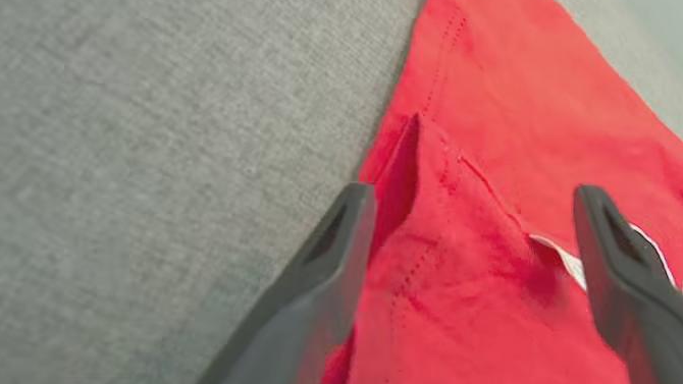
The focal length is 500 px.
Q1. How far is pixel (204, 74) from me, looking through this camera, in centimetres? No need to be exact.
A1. 13 cm.

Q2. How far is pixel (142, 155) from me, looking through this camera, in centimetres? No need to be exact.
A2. 12 cm.

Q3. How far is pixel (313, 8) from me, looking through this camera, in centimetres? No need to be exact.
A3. 15 cm.

